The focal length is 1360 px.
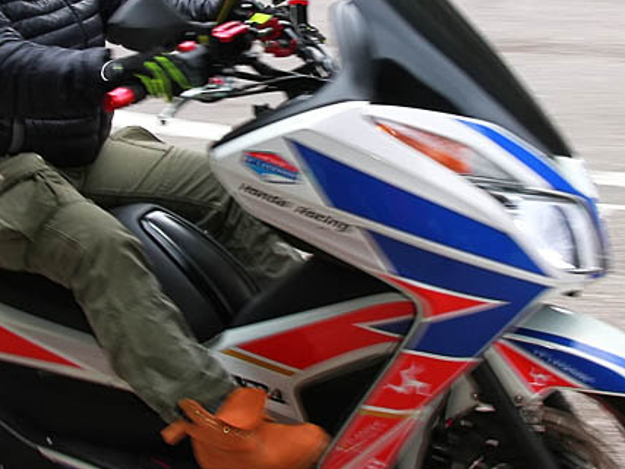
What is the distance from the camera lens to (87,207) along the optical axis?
306cm

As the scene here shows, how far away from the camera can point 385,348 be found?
113 inches

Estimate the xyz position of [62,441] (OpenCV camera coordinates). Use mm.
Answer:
(-586, 484, 3203)

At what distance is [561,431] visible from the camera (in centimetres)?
291

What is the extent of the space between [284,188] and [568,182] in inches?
22.5

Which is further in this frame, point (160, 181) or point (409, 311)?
point (160, 181)

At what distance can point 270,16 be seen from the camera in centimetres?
306

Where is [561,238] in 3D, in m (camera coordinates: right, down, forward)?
(0.49, 0.01, 2.72)

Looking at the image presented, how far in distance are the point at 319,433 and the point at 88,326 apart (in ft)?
1.93

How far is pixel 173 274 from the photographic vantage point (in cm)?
312

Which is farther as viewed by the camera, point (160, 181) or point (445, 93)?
point (160, 181)

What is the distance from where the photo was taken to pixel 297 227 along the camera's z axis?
9.24 ft

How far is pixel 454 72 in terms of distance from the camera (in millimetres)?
2784

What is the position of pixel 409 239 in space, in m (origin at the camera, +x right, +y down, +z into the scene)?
(0.19, 0.01, 2.72)

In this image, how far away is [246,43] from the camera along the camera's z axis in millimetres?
2775

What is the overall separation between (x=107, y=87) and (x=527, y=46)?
23.5 feet

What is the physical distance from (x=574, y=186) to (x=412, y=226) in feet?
1.13

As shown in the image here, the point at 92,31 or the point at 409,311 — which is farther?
the point at 92,31

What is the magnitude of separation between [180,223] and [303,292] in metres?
0.43

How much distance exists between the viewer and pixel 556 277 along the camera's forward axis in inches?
105

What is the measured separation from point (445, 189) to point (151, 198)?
1007 mm
